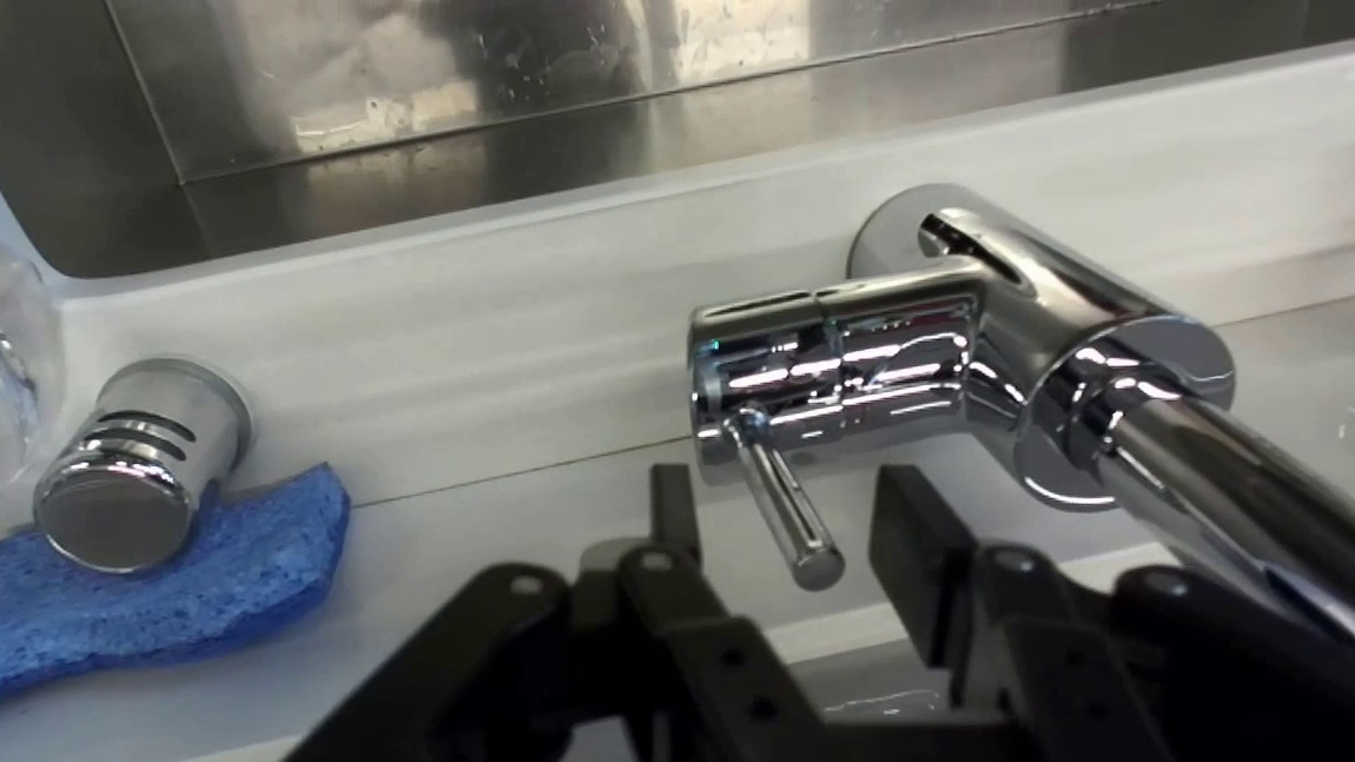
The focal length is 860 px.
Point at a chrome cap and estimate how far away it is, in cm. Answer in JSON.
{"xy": [141, 461], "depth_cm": 22.9}
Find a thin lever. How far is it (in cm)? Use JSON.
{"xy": [804, 543], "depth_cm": 16.8}
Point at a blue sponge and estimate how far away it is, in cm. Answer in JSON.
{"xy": [255, 576], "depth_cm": 23.5}
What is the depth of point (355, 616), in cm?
25.7
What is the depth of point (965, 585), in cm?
12.7
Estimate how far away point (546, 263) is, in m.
0.27
